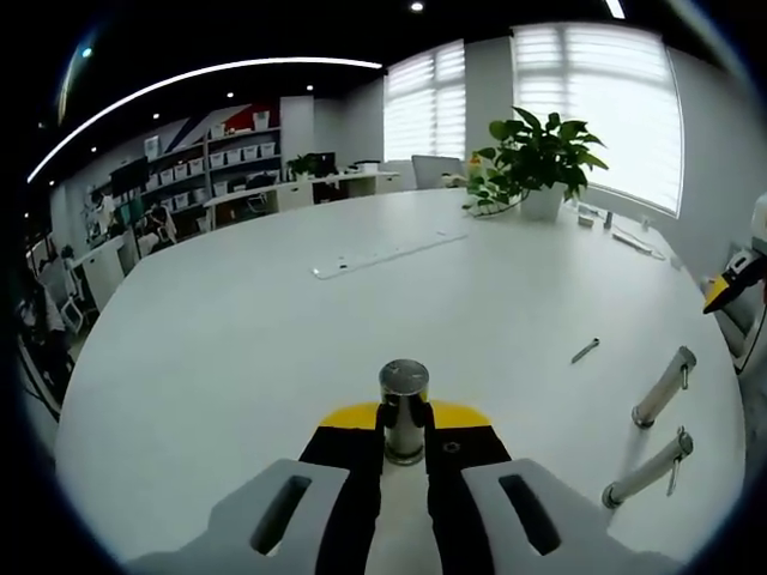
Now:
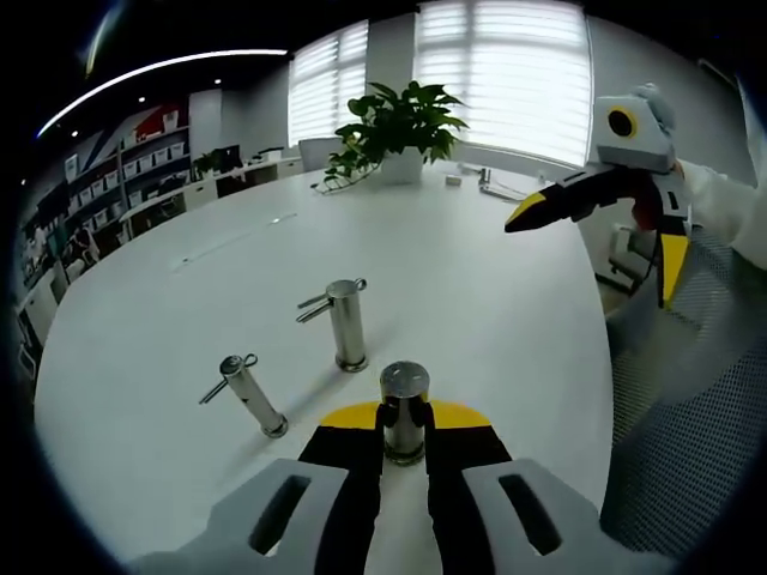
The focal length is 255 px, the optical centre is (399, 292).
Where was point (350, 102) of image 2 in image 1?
[492, 125]
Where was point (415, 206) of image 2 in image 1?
[577, 249]
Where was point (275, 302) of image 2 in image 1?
[535, 353]
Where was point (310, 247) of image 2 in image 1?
[521, 283]
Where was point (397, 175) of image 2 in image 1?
[539, 209]
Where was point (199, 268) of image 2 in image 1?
[375, 283]
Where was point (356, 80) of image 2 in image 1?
[456, 102]
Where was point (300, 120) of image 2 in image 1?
[397, 135]
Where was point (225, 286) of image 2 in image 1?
[444, 320]
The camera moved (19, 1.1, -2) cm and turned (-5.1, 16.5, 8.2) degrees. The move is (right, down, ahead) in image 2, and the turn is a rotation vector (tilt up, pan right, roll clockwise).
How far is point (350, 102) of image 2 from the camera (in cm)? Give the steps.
Same point in image 1: (492, 125)
Lens distortion: too large to triangulate
Estimated depth ≈ 65.1 cm
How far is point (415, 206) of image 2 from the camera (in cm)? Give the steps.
Same point in image 1: (577, 249)
Lens distortion: too large to triangulate
Estimated depth ≈ 54.5 cm
